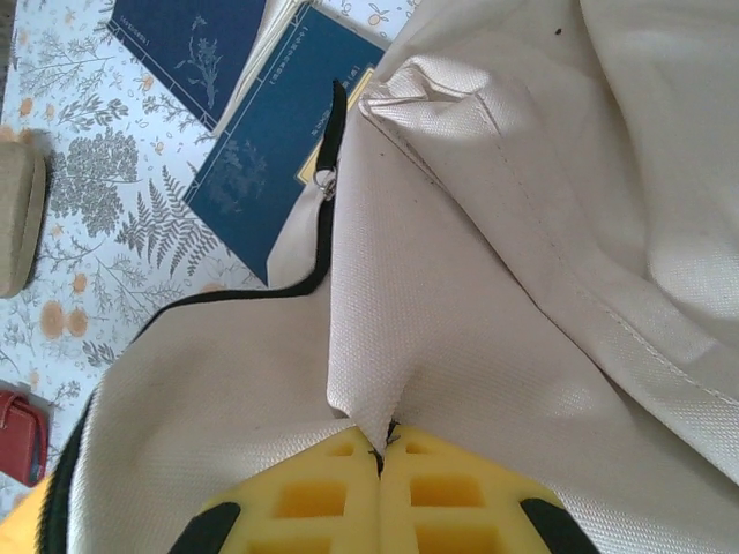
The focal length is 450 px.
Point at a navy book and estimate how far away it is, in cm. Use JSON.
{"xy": [252, 178], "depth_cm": 34.8}
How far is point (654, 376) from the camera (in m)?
0.196
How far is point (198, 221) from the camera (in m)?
0.383
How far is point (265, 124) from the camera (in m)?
0.347
